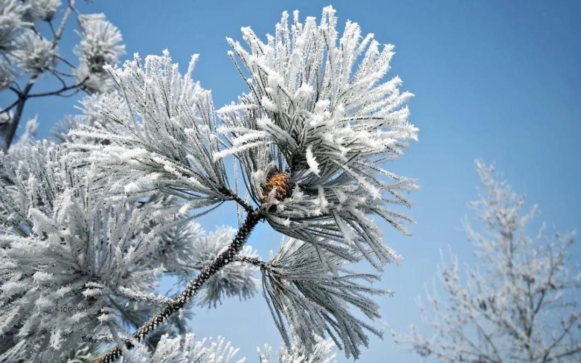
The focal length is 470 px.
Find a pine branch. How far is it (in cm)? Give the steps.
Location: (190, 287)
Edge pixels: (94, 362), (261, 218)
Apparent size = sqrt((261 - 94)^2 + (362 - 218)^2) = 221 px
Physical size: about 19.0 cm
Depth = focal length * physical size / apparent size = 470 * 19.0 / 221 = 40.4 cm
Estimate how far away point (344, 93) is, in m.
0.363
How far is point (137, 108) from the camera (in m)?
0.368
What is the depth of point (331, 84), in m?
0.363
